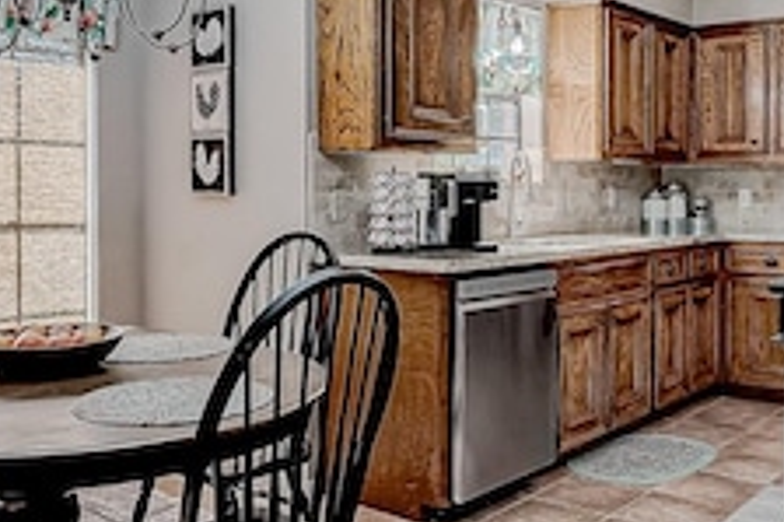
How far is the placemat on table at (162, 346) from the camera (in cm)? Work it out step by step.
Endpoints: (114, 348), (229, 348)
Actual size ≈ 31.0 cm
Size in pixels = 229 - 114 = 115 px
Focal length ≈ 930 px
Depth = focal length × actual size / size in pixels = 930 × 31.0 / 115 = 250.7 cm
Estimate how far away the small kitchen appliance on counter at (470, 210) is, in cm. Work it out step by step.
Endpoints: (477, 179), (468, 251)
Actual size ≈ 31.6 cm
Size in pixels = √((477 - 468)² + (251 - 179)²) = 73 px
Depth = focal length × actual size / size in pixels = 930 × 31.6 / 73 = 402.6 cm
